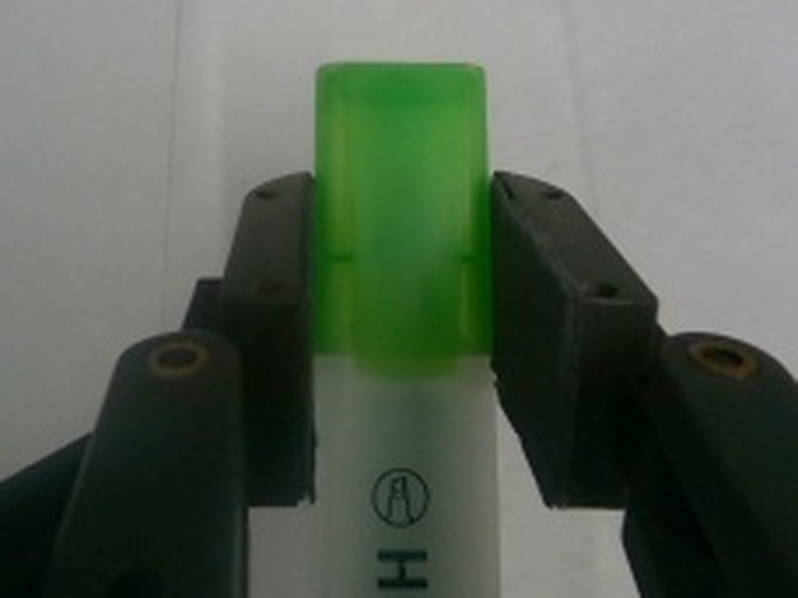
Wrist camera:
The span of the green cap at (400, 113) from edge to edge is 2.1 centimeters.
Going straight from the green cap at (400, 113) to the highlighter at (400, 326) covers 2.6 centimeters.
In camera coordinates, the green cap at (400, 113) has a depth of 9.4 centimeters.
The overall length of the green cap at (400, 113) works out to 3.8 centimeters.
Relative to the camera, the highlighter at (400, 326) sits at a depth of 8.6 centimeters.
